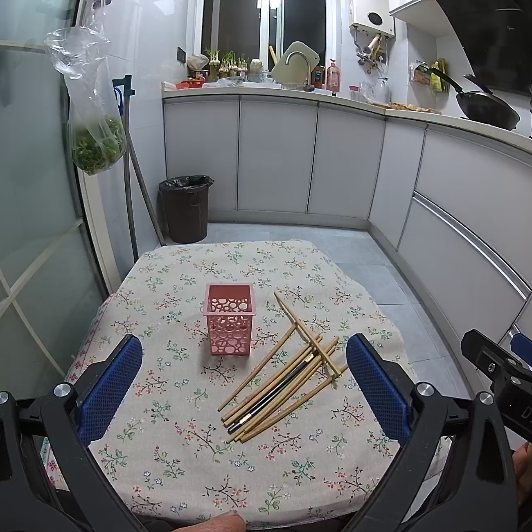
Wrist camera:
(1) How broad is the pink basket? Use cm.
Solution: About 6.8 centimetres.
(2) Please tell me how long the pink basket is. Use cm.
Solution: About 12.2 centimetres.
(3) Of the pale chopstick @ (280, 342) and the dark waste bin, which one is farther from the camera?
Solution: The dark waste bin.
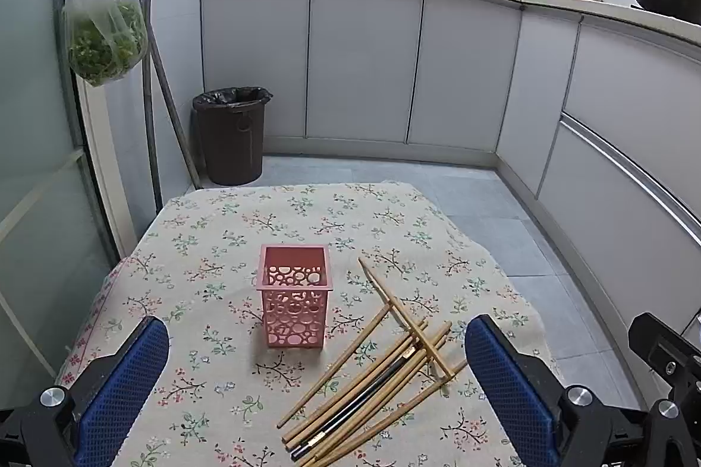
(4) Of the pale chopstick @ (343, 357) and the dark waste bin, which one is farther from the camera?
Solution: The dark waste bin.
